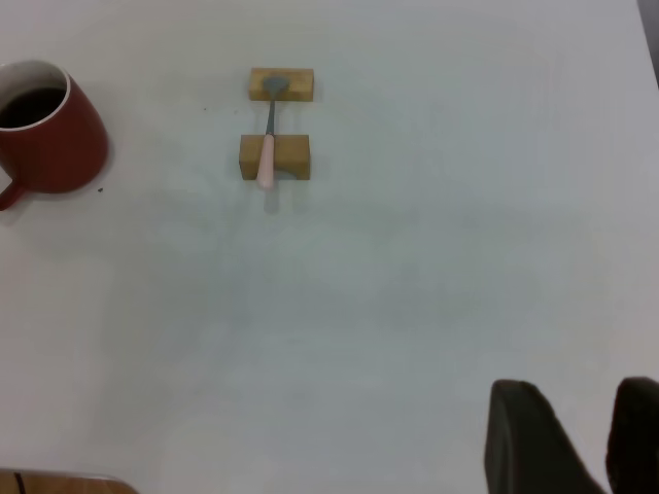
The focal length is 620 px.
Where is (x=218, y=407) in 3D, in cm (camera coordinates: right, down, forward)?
(-7.8, 11.5, 46.8)

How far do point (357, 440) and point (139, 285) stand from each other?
0.21m

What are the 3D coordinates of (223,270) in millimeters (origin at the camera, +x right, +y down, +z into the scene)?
(-84, 15, 523)

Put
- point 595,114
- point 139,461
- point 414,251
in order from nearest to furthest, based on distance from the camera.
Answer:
1. point 139,461
2. point 414,251
3. point 595,114

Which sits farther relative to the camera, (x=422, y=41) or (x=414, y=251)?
(x=422, y=41)

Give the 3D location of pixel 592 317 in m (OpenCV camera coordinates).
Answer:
(0.217, 0.053, 0.510)

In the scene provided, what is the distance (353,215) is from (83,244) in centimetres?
23.1

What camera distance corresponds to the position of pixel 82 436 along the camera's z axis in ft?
1.50

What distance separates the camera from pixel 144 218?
0.55 meters

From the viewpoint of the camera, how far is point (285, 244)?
0.54 metres

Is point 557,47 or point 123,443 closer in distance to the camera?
point 123,443

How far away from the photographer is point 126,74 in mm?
628

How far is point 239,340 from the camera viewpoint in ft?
1.62

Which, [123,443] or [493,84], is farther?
[493,84]

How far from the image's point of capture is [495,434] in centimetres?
11.1

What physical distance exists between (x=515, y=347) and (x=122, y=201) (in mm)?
355

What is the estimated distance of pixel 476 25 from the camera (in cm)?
67.2

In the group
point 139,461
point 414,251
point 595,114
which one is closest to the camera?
point 139,461

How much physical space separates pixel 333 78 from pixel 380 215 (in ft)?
0.55

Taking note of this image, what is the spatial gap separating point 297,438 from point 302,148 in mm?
246

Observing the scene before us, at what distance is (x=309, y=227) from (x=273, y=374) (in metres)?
0.13

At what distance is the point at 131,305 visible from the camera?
507 millimetres

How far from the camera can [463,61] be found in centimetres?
64.6
